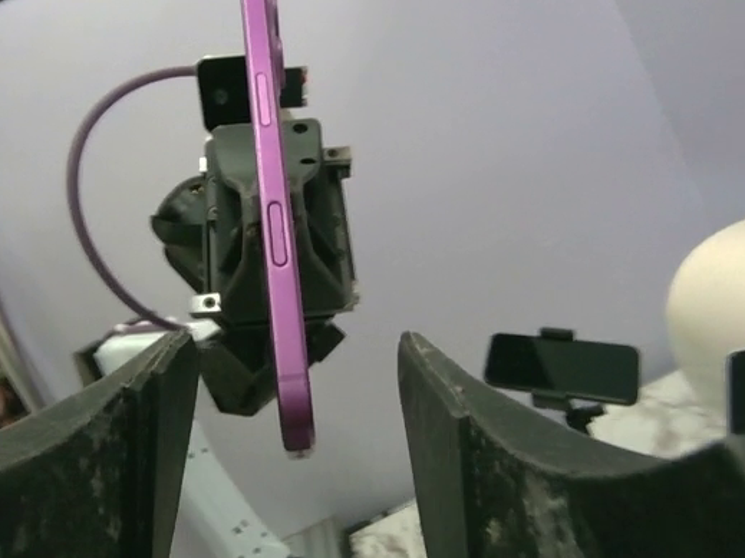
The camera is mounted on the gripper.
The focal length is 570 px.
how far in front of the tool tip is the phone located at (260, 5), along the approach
Still 7.6cm.
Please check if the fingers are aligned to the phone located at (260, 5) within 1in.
No.
